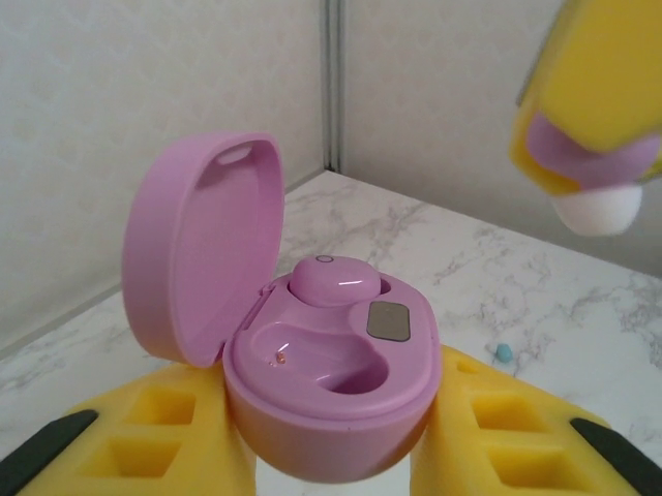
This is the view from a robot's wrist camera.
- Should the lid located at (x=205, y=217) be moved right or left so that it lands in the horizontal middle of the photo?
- Right
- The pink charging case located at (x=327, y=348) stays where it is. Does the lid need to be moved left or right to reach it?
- Right
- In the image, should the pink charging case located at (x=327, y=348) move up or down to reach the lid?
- Up
